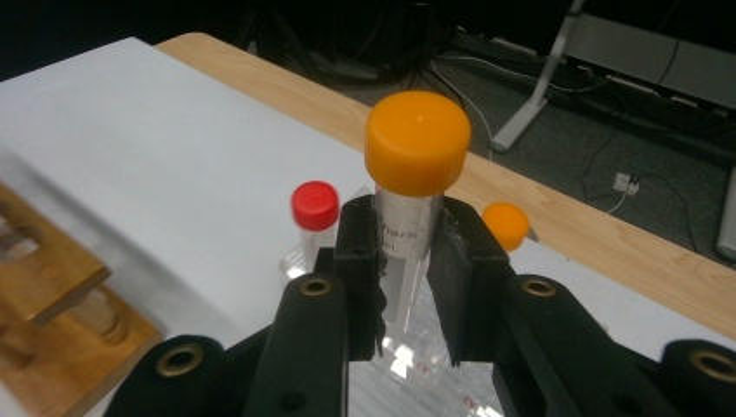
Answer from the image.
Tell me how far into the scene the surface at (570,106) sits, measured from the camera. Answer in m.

Approx. 1.611 metres

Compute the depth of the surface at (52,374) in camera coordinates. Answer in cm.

Approx. 21.3 centimetres

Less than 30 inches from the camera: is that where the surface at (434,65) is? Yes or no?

No

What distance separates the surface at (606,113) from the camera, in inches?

Approx. 62.7 inches

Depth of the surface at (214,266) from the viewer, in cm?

Approx. 28.3 centimetres

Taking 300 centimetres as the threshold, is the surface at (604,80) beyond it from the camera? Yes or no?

No

